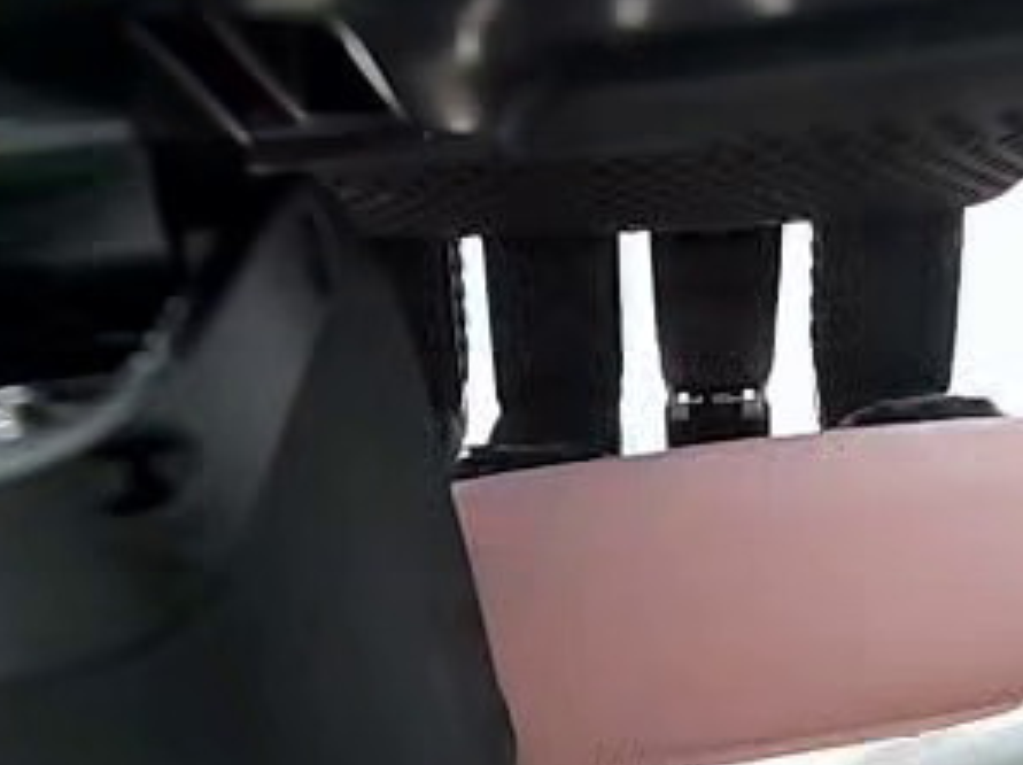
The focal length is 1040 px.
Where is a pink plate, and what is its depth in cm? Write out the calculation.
Pixel: (738, 601)
Endpoints: (864, 433), (902, 731)
Size in the image = √((902 - 864)² + (731 - 433)²) = 300 px
True size ≈ 2.6 cm
Distance from the camera = focal length × true size / size in the image = 1040 × 2.6 / 300 = 9.0 cm
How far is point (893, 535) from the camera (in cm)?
8.8
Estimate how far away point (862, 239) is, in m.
0.115
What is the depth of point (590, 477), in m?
0.083
